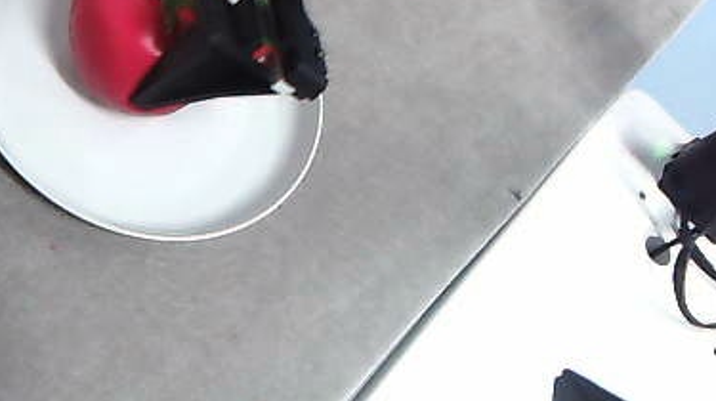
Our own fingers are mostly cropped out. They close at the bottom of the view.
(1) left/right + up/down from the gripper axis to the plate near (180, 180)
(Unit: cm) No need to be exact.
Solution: left by 4, down by 8
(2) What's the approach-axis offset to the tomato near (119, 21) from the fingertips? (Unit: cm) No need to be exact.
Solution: 29
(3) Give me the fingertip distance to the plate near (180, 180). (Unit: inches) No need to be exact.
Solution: 12
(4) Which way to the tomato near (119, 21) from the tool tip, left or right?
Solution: left
